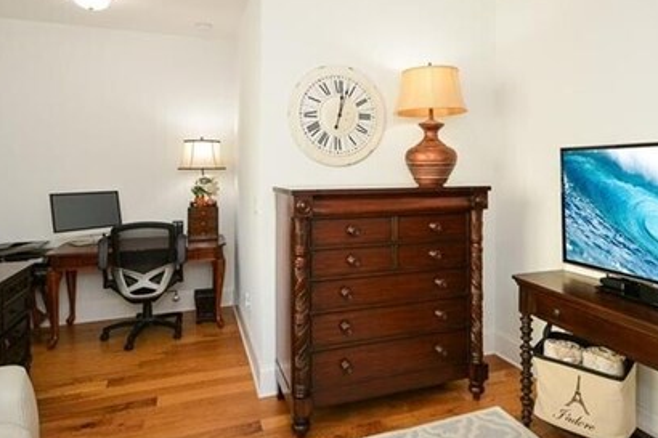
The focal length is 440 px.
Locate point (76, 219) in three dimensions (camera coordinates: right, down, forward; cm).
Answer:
(-208, -2, 391)

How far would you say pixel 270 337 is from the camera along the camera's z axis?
2.83 m

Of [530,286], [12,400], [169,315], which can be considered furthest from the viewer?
[169,315]

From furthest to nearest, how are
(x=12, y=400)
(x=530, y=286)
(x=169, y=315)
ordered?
1. (x=169, y=315)
2. (x=530, y=286)
3. (x=12, y=400)

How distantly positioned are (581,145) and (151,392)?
293cm

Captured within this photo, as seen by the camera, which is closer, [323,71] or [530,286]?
[530,286]

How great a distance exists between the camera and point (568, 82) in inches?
96.7

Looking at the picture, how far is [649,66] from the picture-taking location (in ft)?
6.56

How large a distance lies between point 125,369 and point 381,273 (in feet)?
6.41

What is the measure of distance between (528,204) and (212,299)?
9.03 feet

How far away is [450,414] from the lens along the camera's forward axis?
8.11ft

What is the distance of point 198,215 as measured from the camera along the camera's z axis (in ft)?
13.5

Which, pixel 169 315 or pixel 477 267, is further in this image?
pixel 169 315

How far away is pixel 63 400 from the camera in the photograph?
2836 mm

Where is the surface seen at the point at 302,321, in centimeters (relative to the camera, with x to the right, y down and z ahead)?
(-12, 50, 228)

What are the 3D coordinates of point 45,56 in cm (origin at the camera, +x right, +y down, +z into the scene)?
(-239, -140, 390)

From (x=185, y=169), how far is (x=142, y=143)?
1.54 ft

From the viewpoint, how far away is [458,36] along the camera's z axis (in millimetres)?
2944

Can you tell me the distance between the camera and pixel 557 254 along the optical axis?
103 inches

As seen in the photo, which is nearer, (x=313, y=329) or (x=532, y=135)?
(x=313, y=329)

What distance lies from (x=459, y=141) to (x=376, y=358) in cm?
155

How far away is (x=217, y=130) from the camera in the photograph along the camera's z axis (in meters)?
4.33

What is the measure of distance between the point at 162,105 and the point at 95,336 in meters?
2.04
